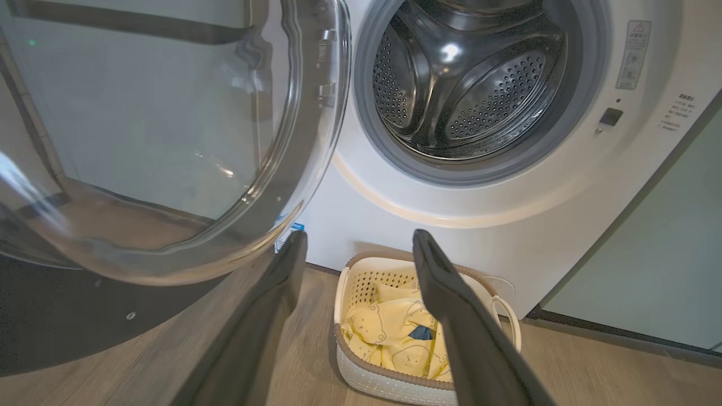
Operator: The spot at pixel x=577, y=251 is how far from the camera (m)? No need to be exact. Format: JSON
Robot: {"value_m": 0.48}
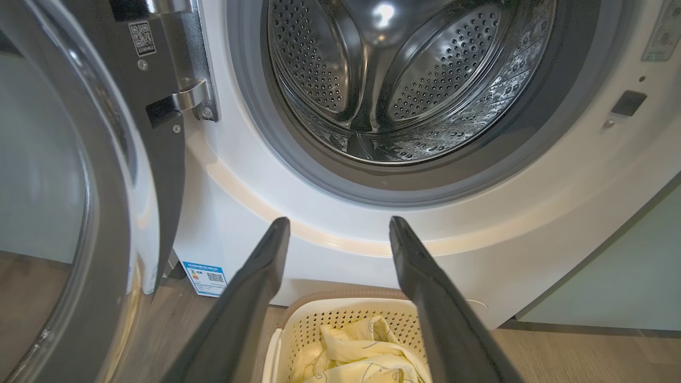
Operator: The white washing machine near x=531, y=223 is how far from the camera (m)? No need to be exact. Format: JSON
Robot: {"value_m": 0.31}
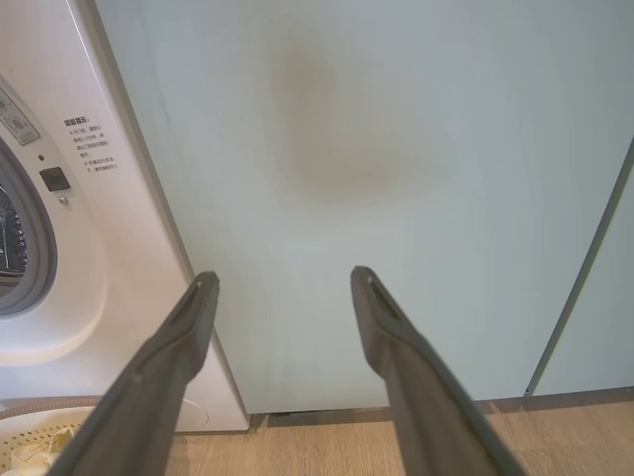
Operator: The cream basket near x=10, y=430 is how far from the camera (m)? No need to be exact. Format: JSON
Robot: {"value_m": 0.45}
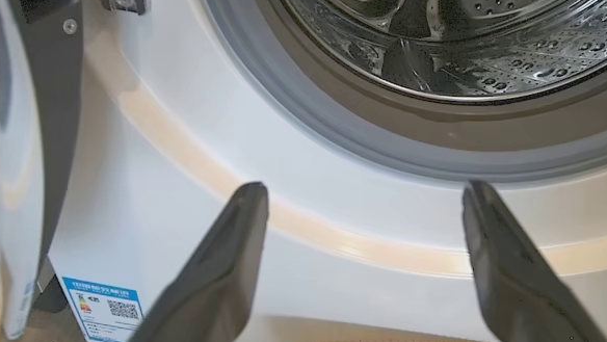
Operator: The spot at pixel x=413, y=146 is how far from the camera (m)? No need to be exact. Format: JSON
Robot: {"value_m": 0.33}
